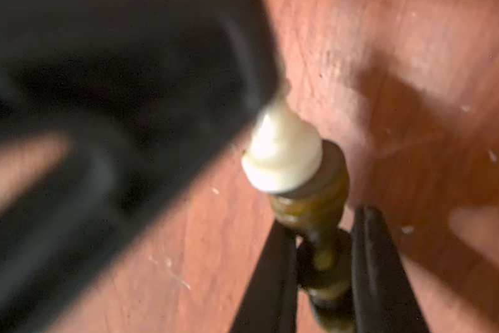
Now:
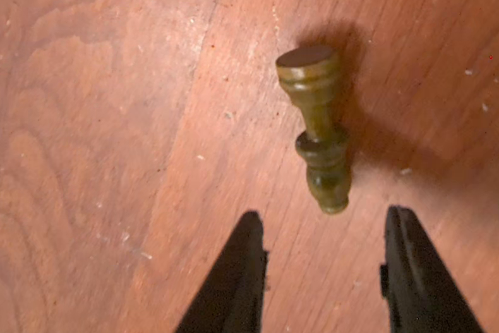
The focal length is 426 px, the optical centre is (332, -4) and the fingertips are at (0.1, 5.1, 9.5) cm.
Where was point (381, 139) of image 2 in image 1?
[374, 188]
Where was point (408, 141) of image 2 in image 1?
[406, 192]
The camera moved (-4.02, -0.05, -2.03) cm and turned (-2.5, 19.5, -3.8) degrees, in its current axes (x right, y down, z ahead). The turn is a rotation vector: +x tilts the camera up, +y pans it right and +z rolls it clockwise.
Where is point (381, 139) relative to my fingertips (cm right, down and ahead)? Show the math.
In image 1: (374, 188)
Lens distortion: small
With the camera's turn undone = (374, 188) rotated by (2.5, -19.5, 3.8) degrees = (215, 169)
Parallax in x = 215 - 381 = -166 px
Pixels from centre = 215 - 332 = -117 px
Depth = (focal length * move right - pixels from centre * move ahead) / parallax = (426 * (-4.02) - (-117) * (-2.03)) / (-166) = (-1712.52 - 237.51) / (-166) = -1950.03 / (-166) = 11.7 cm
Right of the camera: about 1.3 cm
Down from the camera: about 3.7 cm
From the fingertips = (right, down, depth) - fingertips = (1.3, 3.7, 11.7) - (0.1, 5.1, 9.5) = (1.2, -1.4, 2.2) cm
Would the fingertips close on that exact spot? no
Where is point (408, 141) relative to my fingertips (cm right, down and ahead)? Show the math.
In image 1: (406, 192)
Lens distortion: small
With the camera's turn undone = (406, 192) rotated by (2.5, -19.5, 3.8) degrees = (247, 170)
Parallax in x = 247 - 408 = -161 px
Pixels from centre = 247 - 332 = -85 px
Depth = (focal length * move right - pixels from centre * move ahead) / parallax = (426 * (-4.02) - (-85) * (-2.03)) / (-161) = (-1712.52 - 172.55) / (-161) = -1885.07 / (-161) = 11.7 cm
Right of the camera: about 2.1 cm
Down from the camera: about 3.7 cm
From the fingertips = (right, down, depth) - fingertips = (2.1, 3.7, 11.7) - (0.1, 5.1, 9.5) = (2.0, -1.4, 2.2) cm
Would the fingertips close on that exact spot? no
